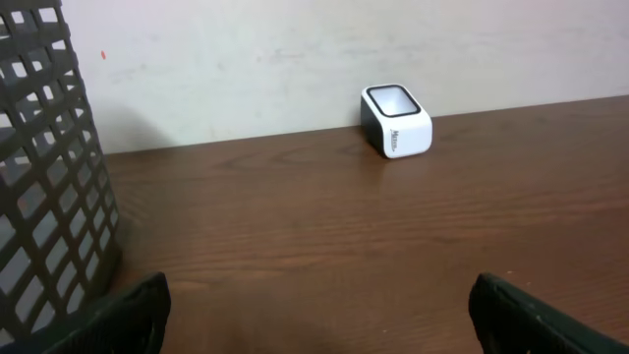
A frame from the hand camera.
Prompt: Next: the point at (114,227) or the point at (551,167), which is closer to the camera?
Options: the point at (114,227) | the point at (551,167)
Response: the point at (114,227)

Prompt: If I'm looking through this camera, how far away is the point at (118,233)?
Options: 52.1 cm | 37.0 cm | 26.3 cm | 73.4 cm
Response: 37.0 cm

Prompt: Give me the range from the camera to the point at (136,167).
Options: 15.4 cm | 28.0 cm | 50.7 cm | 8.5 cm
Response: 50.7 cm

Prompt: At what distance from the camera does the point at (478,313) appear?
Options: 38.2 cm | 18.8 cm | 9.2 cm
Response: 9.2 cm

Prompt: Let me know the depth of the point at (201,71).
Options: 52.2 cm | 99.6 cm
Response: 52.2 cm

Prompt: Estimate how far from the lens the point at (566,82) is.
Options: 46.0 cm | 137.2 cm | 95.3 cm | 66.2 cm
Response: 66.2 cm

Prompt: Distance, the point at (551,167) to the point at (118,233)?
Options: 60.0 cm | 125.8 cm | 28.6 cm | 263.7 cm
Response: 60.0 cm

